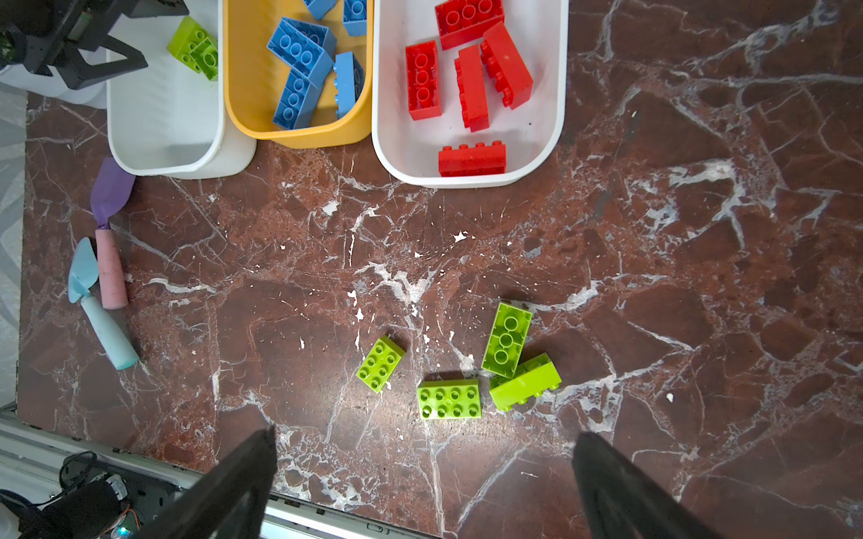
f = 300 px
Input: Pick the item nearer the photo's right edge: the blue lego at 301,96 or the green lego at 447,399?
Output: the green lego
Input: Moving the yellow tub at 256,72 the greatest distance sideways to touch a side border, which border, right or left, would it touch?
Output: right
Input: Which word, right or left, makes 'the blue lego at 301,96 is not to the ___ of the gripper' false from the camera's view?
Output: left
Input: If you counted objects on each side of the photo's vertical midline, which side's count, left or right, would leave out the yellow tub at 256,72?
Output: right
